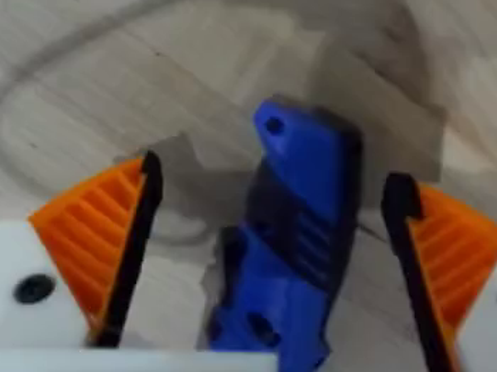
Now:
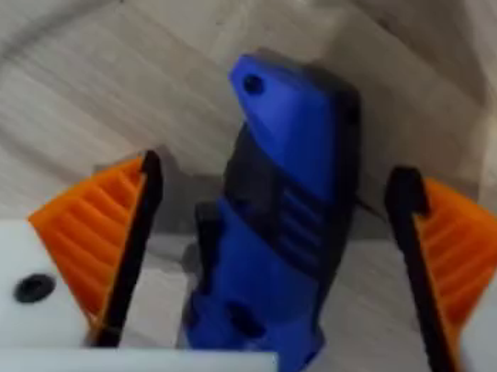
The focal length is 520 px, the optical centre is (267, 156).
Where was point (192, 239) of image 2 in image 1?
[214, 259]
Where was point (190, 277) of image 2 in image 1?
[211, 293]
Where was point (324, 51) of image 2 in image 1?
[328, 93]
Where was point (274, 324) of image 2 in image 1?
[287, 333]
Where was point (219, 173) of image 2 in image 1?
[237, 201]
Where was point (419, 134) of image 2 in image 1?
[411, 164]
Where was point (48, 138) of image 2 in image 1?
[86, 171]
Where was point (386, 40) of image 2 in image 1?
[382, 85]
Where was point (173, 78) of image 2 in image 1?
[199, 118]
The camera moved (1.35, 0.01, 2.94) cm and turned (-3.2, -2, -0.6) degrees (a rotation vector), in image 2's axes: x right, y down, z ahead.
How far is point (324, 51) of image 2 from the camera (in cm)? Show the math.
Same point in image 1: (328, 93)
Lens distortion: small
Corrected for the turn = (328, 93) rotated by (3.2, 2, 0.6) degrees = (348, 64)
Shift in x = 348 − 324 = 24 px
Pixels from centre = 348 − 267 = 81 px
Depth = (focal length × move right − pixels from centre × move ahead) / shift = (520 × 1.35 − 81 × 2.94) / 24 = (702 − 238.14) / 24 = 463.86 / 24 = 19.3 cm
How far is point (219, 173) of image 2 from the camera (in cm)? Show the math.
Same point in image 1: (237, 201)
Lens distortion: small
Corrected for the turn = (237, 201) rotated by (3.2, 2, 0.6) degrees = (255, 172)
Shift in x = 255 − 219 = 36 px
Pixels from centre = 255 − 267 = -12 px
Depth = (focal length × move right − pixels from centre × move ahead) / shift = (520 × 1.35 − (-12) × 2.94) / 36 = (702 − (-35.28)) / 36 = 737.28 / 36 = 20.5 cm
